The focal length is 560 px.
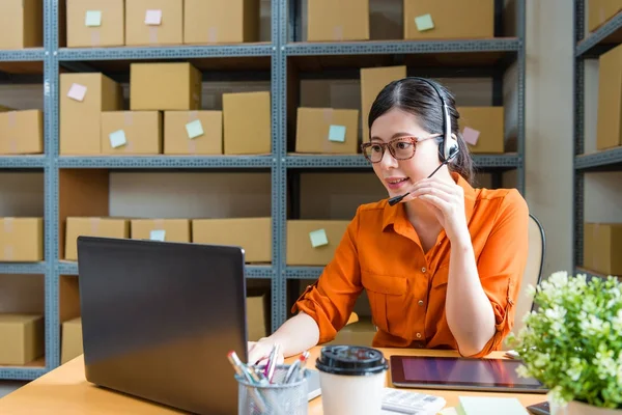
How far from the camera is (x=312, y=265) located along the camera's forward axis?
2301mm

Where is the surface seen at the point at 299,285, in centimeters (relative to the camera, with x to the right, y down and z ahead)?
(-6, 39, 275)

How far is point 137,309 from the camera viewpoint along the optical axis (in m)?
0.83

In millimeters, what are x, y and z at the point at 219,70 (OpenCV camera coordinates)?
(-447, -670, 2719)

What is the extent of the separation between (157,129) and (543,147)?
66.5 inches

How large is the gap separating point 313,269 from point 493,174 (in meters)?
1.01

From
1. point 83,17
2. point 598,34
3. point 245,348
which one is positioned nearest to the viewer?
point 245,348

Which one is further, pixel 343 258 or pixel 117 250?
pixel 343 258

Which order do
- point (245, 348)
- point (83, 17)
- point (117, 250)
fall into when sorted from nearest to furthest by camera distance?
point (245, 348) → point (117, 250) → point (83, 17)

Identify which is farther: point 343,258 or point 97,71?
point 97,71

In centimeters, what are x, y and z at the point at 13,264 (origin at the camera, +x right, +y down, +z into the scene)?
(-131, 25, 245)

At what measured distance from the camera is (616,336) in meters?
0.55

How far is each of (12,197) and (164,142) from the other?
1054mm

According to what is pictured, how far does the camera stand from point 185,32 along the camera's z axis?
7.73 ft

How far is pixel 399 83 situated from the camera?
4.50 feet

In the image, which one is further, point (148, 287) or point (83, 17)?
point (83, 17)

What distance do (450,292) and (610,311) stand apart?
600mm

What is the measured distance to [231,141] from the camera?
2346mm

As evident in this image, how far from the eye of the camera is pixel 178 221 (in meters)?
2.35

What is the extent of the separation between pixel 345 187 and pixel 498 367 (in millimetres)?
1770

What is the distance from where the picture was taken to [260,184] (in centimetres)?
278

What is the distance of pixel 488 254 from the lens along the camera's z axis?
128 cm

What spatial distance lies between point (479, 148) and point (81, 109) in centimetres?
168
